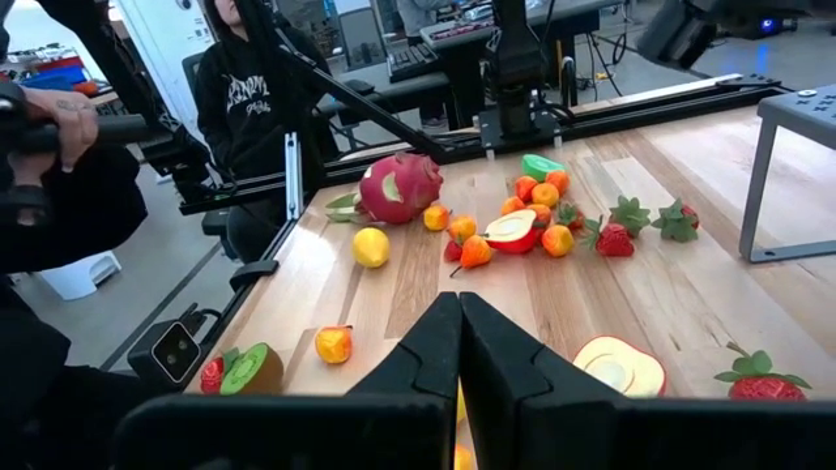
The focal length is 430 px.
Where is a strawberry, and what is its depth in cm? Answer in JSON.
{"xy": [610, 242], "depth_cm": 39.7}
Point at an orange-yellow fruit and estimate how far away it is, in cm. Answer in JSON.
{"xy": [332, 341], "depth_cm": 35.9}
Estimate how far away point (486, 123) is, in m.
0.754
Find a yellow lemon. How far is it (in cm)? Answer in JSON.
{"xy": [370, 247], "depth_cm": 47.0}
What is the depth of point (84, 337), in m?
2.163
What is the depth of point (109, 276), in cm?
274.1
